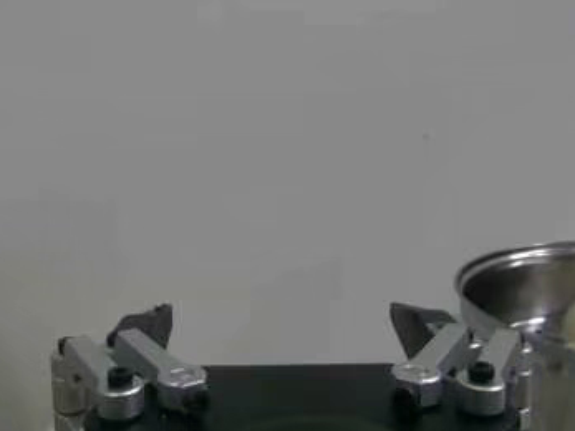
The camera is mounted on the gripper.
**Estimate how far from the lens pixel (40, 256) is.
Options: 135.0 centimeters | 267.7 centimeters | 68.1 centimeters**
68.1 centimeters

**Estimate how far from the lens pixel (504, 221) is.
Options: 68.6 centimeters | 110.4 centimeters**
68.6 centimeters

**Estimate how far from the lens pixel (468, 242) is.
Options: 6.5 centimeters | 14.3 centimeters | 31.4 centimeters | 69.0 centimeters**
69.0 centimeters

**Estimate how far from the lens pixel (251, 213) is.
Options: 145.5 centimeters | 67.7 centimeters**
67.7 centimeters

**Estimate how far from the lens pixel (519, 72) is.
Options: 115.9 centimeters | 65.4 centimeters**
65.4 centimeters

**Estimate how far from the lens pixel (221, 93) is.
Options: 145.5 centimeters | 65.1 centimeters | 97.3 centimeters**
65.1 centimeters

